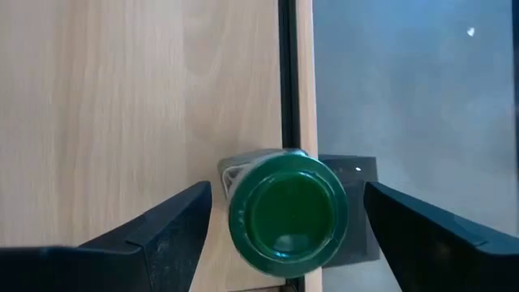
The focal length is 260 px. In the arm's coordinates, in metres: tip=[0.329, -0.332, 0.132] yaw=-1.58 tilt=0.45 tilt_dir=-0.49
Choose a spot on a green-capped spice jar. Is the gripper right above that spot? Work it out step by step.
Green-capped spice jar: at (285, 194)
Spot straight below the gripper: (289, 191)
Gap right in the picture ≈ -0.007 m
Gap up in the picture ≈ 0.002 m
Picture right, in the arm's axes = (cos(yaw), sin(yaw)) = (cos(-1.58), sin(-1.58)) = (-0.009, -1.000)
Picture up, in the arm's axes = (-sin(yaw), cos(yaw)) = (1.000, -0.009)
Move = gap right × picture right + gap up × picture up = -0.007 × (-0.009, -1.000) + 0.002 × (1.000, -0.009) = (0.002, 0.007) m
Goal = tip + move = (0.329, -0.332) + (0.002, 0.007) = (0.331, -0.325) m
Distance to move = √(0.002² + 0.007²) = 0.007 m
Lined up (within 0.02 m)? 0.007 < 0.02, so yes
